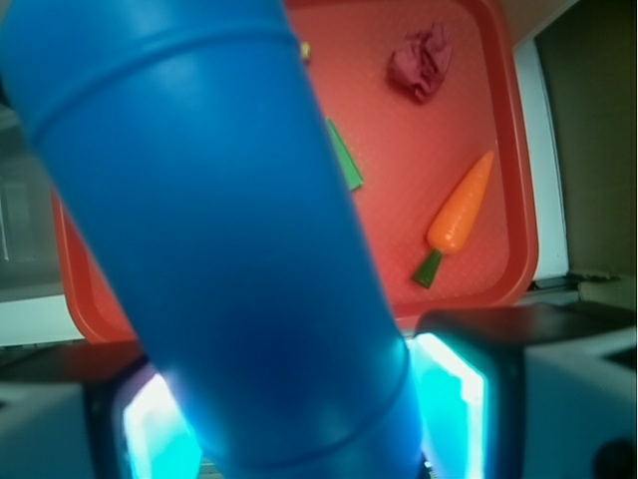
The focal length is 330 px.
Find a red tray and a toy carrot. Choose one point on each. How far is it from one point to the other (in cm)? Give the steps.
Red tray: pixel (502, 200), depth ≈ 28.4 cm
Toy carrot: pixel (457, 219), depth ≈ 26.6 cm
Difference across the image ≈ 5.4 cm
Depth difference = 28.4 - 26.6 = 1.8 cm
Distance = √(difference across the image² + depth difference²) = √(5.4² + 1.8²) = 5.7 cm
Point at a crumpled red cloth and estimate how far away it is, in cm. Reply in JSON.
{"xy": [421, 61], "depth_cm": 25.0}
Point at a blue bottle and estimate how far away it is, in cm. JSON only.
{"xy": [214, 249], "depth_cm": 5.0}
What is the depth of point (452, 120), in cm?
28.0
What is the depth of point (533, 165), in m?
0.289
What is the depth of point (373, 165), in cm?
28.2
